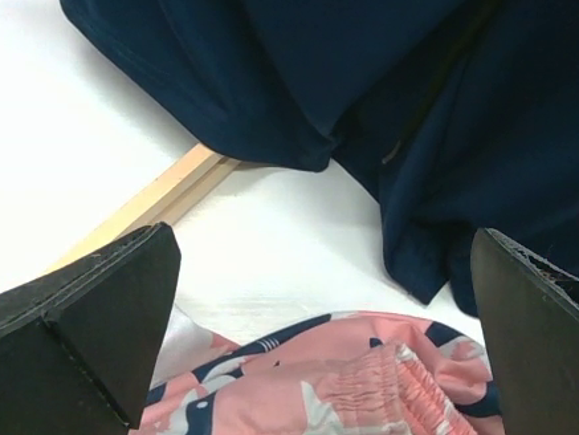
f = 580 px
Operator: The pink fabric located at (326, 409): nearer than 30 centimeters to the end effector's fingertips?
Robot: Yes.
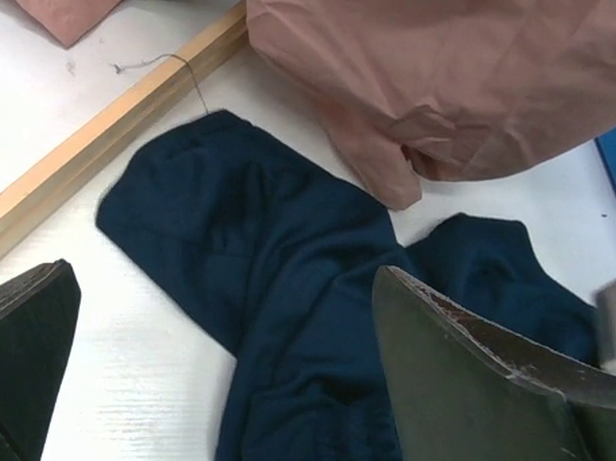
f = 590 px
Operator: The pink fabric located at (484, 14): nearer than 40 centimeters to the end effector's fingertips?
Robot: Yes.
